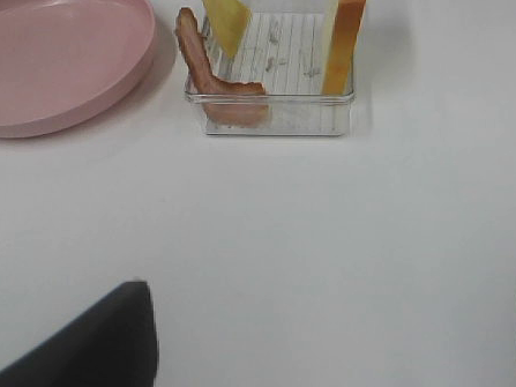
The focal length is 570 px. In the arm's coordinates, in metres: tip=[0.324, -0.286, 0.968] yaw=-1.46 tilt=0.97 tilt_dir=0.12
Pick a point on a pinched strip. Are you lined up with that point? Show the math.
Pinched strip: pixel (234, 114)
Going straight down, the gripper lands: below the picture
Error right in the picture ≈ -0.071 m
Error up in the picture ≈ 0.252 m
Picture right, in the arm's axes = (cos(yaw), sin(yaw)) = (cos(-1.46), sin(-1.46)) = (0.111, -0.994)
Picture up, in the arm's axes = (-sin(yaw), cos(yaw)) = (0.994, 0.111)
Move = error right * picture right + error up * picture up = -0.071 * (0.111, -0.994) + 0.252 * (0.994, 0.111) = (0.243, 0.099) m
New position = tip + move = (0.324, -0.286) + (0.243, 0.099) = (0.567, -0.187) m
Distance to move = sqrt(0.243^2 + 0.099^2) = 0.262 m
Lined up (within 0.02 m)? 0.262 >= 0.02, so no
